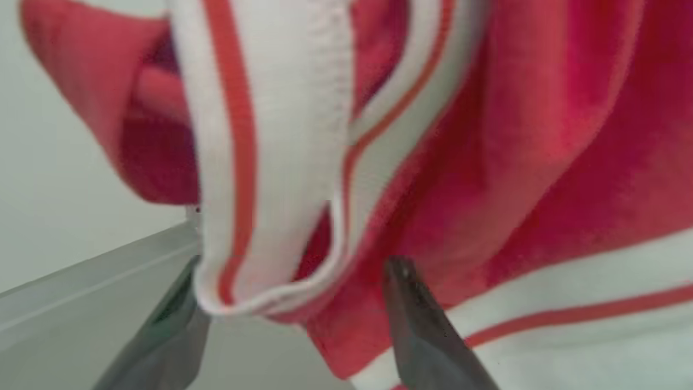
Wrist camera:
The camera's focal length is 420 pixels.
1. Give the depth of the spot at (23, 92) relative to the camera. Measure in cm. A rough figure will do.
55cm
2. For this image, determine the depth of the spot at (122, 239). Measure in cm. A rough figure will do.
73cm
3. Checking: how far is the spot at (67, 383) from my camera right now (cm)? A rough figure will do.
57cm
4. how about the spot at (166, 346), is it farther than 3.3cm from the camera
yes
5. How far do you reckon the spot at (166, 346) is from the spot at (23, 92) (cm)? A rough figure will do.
66cm
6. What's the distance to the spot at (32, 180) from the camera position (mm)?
589mm
